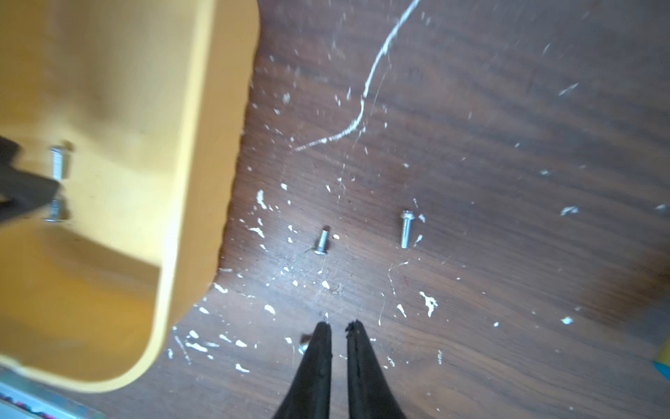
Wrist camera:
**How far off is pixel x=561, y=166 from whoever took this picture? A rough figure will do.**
151mm

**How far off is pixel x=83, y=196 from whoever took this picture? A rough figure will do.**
176mm

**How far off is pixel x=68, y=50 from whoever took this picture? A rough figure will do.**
163mm

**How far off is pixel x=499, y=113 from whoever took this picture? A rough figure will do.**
149mm

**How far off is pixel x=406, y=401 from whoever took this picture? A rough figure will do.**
182mm

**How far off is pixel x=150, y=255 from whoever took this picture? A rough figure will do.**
179mm

